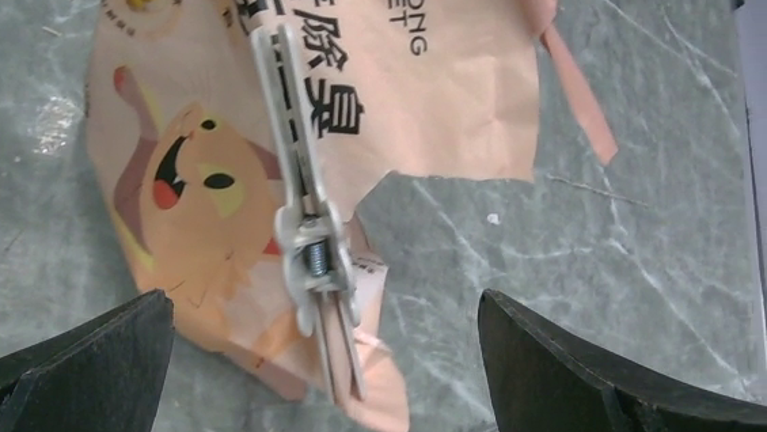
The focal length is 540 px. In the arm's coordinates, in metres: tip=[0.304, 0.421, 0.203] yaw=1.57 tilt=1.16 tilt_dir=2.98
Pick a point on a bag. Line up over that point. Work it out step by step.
Bag: pixel (418, 15)
Where the gripper would land: (296, 318)
Gap right in the picture: about 0.043 m
Gap up in the picture: about 0.118 m
Picture right, in the arm's axes = (cos(yaw), sin(yaw)) = (cos(1.57), sin(1.57)) = (0.001, 1.000)
Picture up, in the arm's axes = (-sin(yaw), cos(yaw)) = (-1.000, 0.001)
Move = gap right * picture right + gap up * picture up = 0.043 * (0.001, 1.000) + 0.118 * (-1.000, 0.001) = (-0.118, 0.043) m
Goal = tip + move = (0.304, 0.421) + (-0.118, 0.043) = (0.186, 0.464) m
Distance to move = sqrt((-0.118)^2 + 0.043^2) = 0.126 m
Lined up to begin with (within 0.02 m)? 0.126 >= 0.02, so no
